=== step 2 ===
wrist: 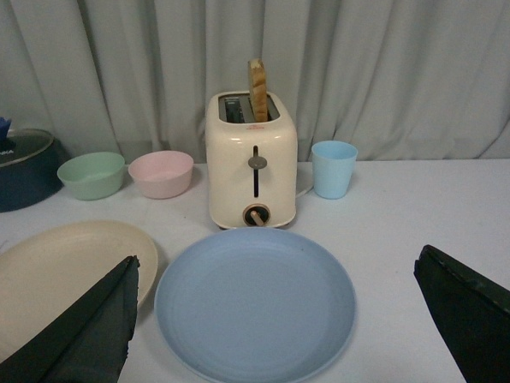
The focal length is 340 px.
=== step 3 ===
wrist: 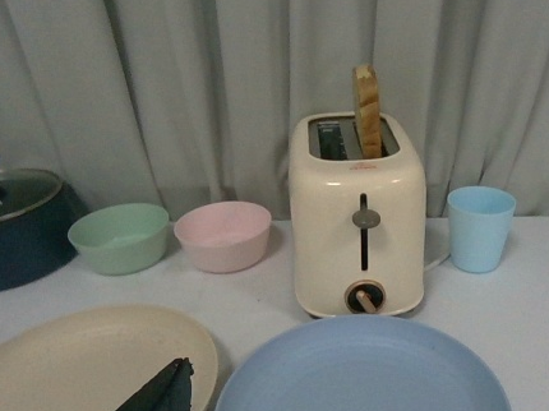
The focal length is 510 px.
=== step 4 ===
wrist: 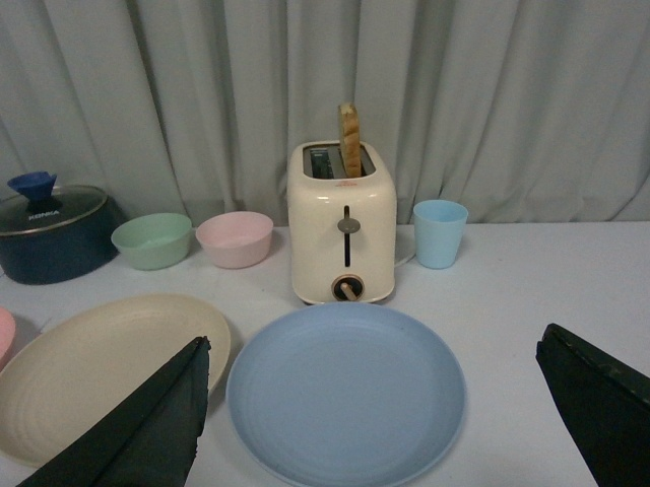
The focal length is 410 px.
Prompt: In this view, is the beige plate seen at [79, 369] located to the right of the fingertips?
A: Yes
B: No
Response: B

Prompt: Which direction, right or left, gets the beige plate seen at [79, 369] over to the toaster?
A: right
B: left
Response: A

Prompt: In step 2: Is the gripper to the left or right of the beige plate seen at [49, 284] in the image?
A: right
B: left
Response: A

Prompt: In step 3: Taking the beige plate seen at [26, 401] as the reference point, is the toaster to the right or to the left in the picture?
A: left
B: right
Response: B

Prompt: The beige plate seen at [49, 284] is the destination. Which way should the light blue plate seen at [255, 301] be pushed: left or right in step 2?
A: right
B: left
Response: B

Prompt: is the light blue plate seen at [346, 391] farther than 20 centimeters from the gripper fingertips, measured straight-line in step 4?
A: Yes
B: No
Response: A

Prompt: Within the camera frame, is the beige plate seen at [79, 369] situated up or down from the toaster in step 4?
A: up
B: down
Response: B

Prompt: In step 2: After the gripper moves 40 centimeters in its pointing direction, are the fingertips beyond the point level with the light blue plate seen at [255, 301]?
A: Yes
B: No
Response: A

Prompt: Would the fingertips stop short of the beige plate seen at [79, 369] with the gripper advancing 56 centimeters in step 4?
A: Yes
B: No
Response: B

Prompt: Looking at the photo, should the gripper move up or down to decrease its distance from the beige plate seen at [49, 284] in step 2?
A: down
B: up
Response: A

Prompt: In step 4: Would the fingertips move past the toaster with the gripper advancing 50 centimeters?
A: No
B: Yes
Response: B

